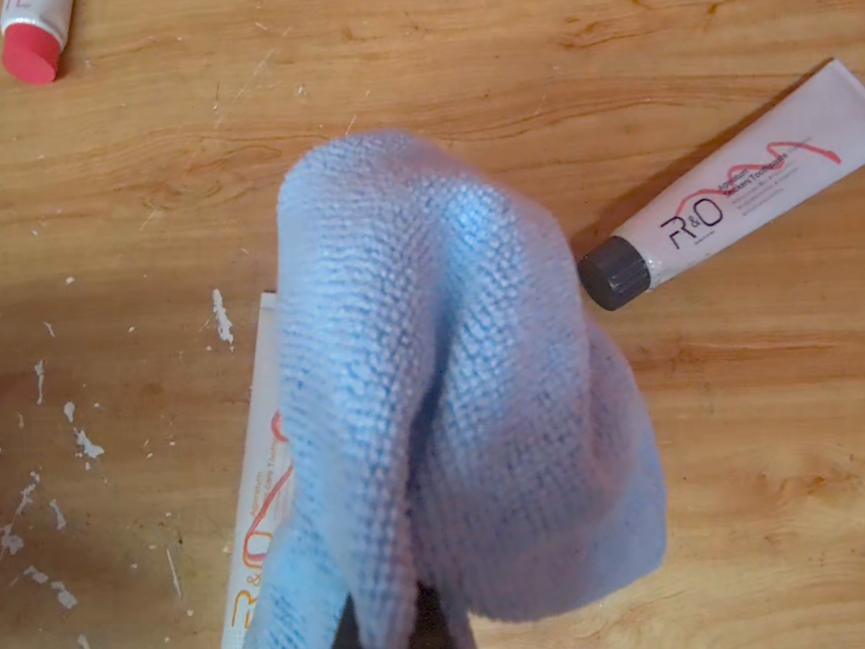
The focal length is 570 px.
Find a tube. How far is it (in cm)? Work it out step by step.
Location: (831, 129)
Endpoints: (707, 158), (758, 227)
Apparent size = sqrt((758 - 707)**2 + (227 - 158)**2) = 86 px
Actual size ~ 3.8 cm
Distance = focal length * actual size / apparent size = 570 * 3.8 / 86 = 25.2 cm
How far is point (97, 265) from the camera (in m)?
0.312
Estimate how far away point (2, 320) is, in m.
0.310
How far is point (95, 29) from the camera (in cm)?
35.1
